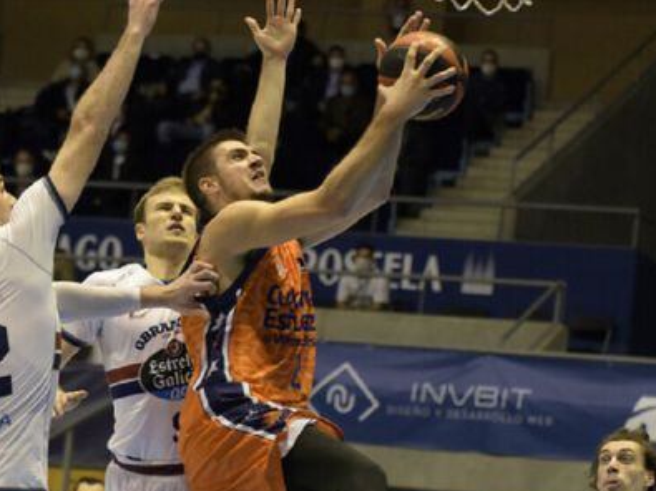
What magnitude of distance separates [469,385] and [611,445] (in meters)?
10.2

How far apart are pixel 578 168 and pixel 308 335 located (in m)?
18.3

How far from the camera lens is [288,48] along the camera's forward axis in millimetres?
8706

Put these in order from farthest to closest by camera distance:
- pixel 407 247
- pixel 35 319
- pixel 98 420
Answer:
1. pixel 407 247
2. pixel 98 420
3. pixel 35 319

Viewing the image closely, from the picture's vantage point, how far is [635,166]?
27.6m

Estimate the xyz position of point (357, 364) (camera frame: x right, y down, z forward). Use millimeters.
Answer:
(272, 1080, 20503)

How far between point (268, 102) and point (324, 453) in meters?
1.57

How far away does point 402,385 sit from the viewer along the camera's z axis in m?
20.4

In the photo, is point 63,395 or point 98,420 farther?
point 98,420

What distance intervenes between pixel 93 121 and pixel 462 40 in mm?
22339

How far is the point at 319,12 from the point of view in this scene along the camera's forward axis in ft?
99.2

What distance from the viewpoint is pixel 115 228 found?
23946mm

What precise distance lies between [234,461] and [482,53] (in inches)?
836

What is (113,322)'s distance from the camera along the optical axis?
936cm

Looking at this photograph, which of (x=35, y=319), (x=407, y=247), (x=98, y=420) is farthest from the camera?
(x=407, y=247)

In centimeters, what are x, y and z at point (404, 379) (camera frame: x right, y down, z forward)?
(69, 121, 2042)

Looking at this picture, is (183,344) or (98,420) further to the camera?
(98,420)

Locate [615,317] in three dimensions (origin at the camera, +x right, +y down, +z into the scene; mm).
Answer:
(2894, 728, 22713)

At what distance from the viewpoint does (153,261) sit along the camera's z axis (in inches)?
362

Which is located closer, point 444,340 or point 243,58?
point 444,340

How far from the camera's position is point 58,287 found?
8.05 metres

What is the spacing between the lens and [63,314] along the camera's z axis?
26.6 feet

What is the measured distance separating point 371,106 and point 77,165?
16.8 metres
